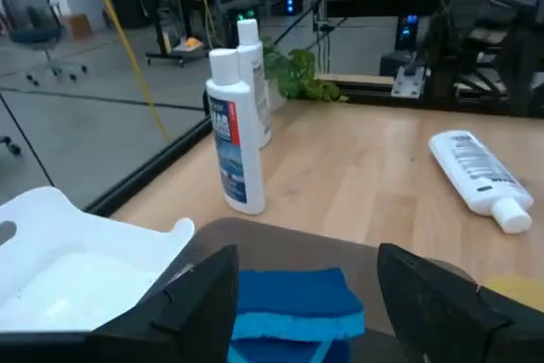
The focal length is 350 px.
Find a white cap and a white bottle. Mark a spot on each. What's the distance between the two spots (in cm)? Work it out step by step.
White cap: pixel (513, 219), depth ~ 34.3 cm
White bottle: pixel (495, 196), depth ~ 36.1 cm
Difference across the image ~ 2.4 cm
Depth difference = 36.1 - 34.3 = 1.8 cm
Distance = sqrt(difference across the image**2 + depth difference**2) = sqrt(2.4**2 + 1.8**2) = 3.0 cm
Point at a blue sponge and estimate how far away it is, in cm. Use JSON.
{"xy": [298, 304], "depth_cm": 20.4}
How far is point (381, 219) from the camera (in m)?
0.388
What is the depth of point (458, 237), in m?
0.355
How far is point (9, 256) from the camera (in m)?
0.320
